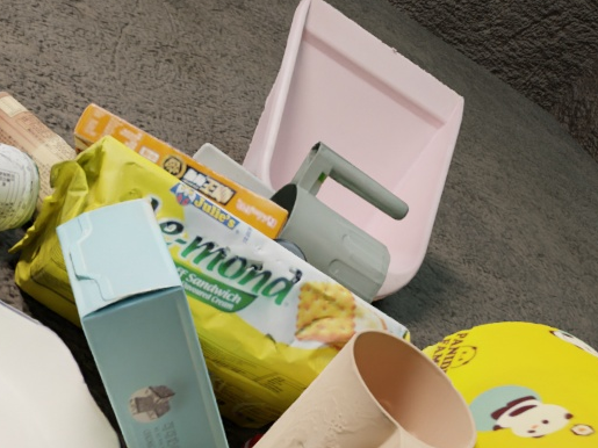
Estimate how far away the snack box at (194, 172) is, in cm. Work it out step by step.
Endpoints: (76, 122), (283, 226)
True size ≈ 16.1 cm
Size in pixels = √((283 − 76)² + (226 − 122)²) = 232 px
Focal length ≈ 1070 px
Distance from the camera = focal length × true size / size in pixels = 1070 × 16.1 / 232 = 74.3 cm
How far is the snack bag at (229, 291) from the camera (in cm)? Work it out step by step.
Endpoints: (97, 142), (409, 339)
True size ≈ 22.7 cm
Size in pixels = √((409 − 97)² + (339 − 142)²) = 369 px
Distance from the camera = focal length × true size / size in pixels = 1070 × 22.7 / 369 = 65.8 cm
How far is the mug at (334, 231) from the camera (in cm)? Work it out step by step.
Endpoints: (273, 194), (386, 275)
True size ≈ 11.9 cm
Size in pixels = √((386 − 273)² + (275 − 194)²) = 139 px
Distance from the camera = focal length × true size / size in pixels = 1070 × 11.9 / 139 = 91.6 cm
